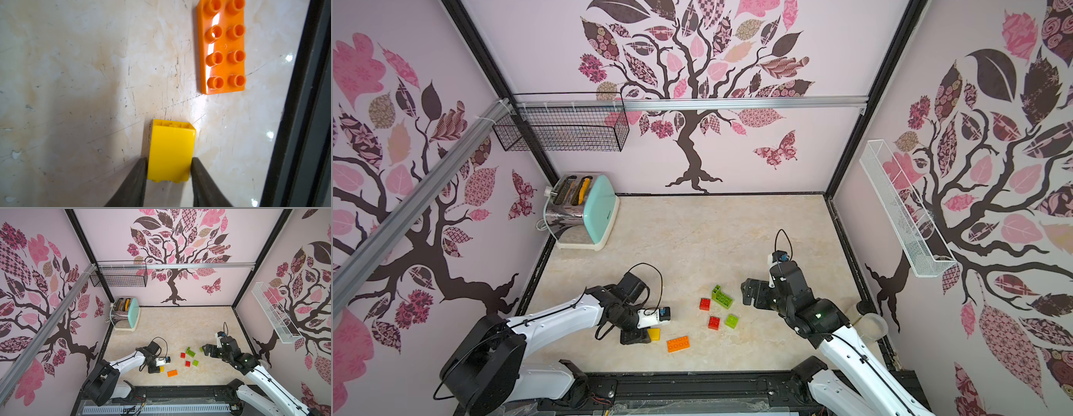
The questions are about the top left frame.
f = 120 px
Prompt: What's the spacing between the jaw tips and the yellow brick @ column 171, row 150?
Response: ~0.022 m

